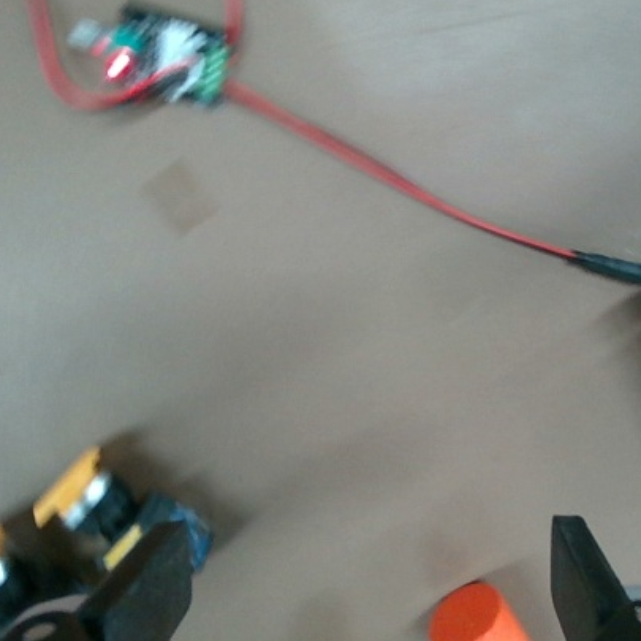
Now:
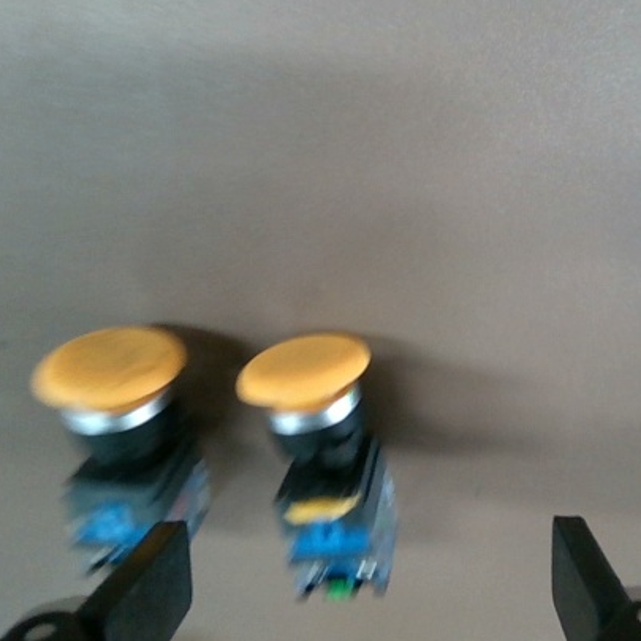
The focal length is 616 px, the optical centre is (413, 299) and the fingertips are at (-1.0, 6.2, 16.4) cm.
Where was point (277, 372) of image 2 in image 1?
[51, 496]
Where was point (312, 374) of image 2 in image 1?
[66, 482]
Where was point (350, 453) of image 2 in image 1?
[117, 508]
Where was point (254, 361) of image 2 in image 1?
[41, 501]
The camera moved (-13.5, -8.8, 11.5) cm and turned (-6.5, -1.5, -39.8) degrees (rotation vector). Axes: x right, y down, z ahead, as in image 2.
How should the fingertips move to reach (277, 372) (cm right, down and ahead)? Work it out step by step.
Match in image 1: (51, 496)
Lens distortion: small
Corrected for the turn = (51, 496) rotated by (6.5, 1.5, 39.8) degrees = (55, 162)
Disparity in x = 55 - 277 = -222 px
Pixels from centre = 55 - 413 = -358 px
Depth = (focal length * move right - pixels from centre * move ahead) / disparity = (616 * (-13.5) - (-358) * 11.5) / (-222) = (-8316 - (-4117)) / (-222) = -4199 / (-222) = 18.9 cm
Right of the camera = (x - centre x) * depth / focal length = (277 - 413) * 18.9 / 616 = -4.2 cm
Down from the camera = (y - centre y) * depth / focal length = (372 - 299) * 18.9 / 616 = 2.2 cm
From the fingertips = (right, down, depth) - fingertips = (-4.2, 2.2, 18.9) - (-1.0, 6.2, 16.4) = (-3.2, -4.0, 2.5) cm
Between the fingers? no
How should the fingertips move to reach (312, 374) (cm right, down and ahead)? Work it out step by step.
Match in image 1: (66, 482)
Lens distortion: small
Corrected for the turn = (66, 482) rotated by (6.5, 1.5, 39.8) degrees = (74, 160)
Disparity in x = 74 - 312 = -238 px
Pixels from centre = 74 - 413 = -339 px
Depth = (focal length * move right - pixels from centre * move ahead) / disparity = (616 * (-13.5) - (-339) * 11.5) / (-238) = (-8316 - (-3898.5)) / (-238) = -4417.5 / (-238) = 18.6 cm
Right of the camera = (x - centre x) * depth / focal length = (312 - 413) * 18.6 / 616 = -3.0 cm
Down from the camera = (y - centre y) * depth / focal length = (374 - 299) * 18.6 / 616 = 2.3 cm
From the fingertips = (right, down, depth) - fingertips = (-3.0, 2.3, 18.6) - (-1.0, 6.2, 16.4) = (-2.0, -3.9, 2.2) cm
Between the fingers? no
